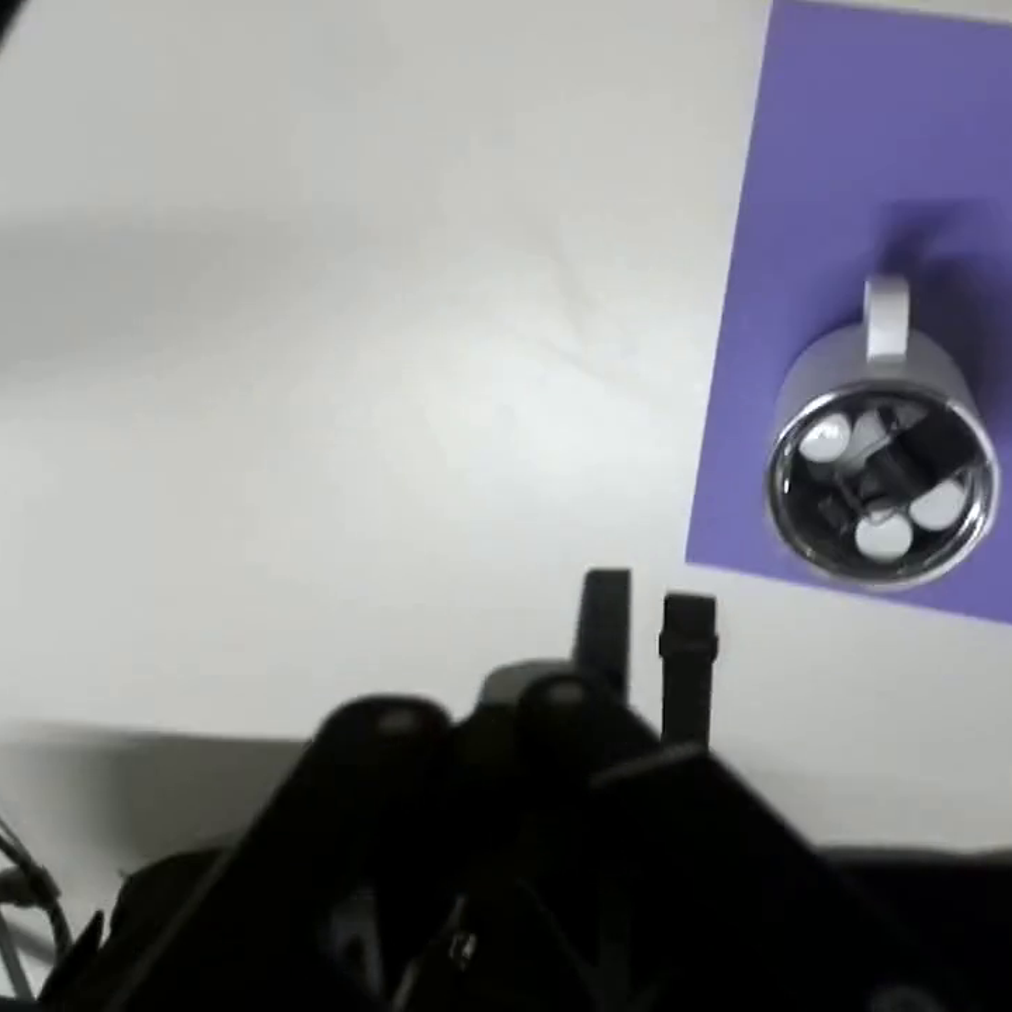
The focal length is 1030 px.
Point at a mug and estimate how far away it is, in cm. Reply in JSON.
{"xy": [883, 461], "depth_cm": 38.7}
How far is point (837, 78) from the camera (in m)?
0.423
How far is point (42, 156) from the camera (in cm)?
49.2
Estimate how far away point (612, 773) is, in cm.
9.9
